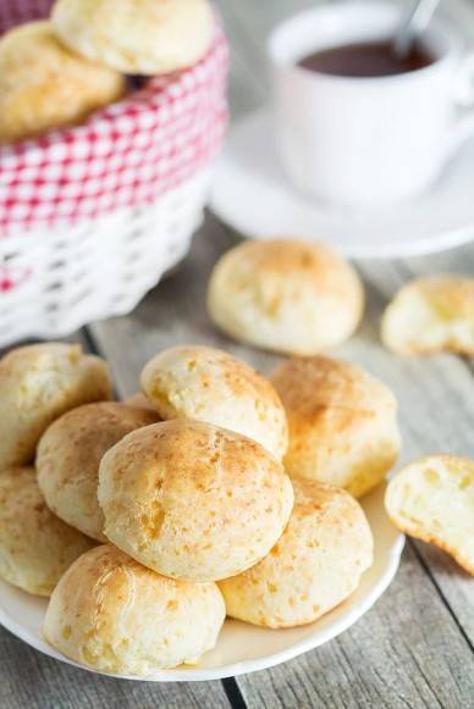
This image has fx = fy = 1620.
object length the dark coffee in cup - 0.06 meters
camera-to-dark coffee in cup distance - 0.71 meters
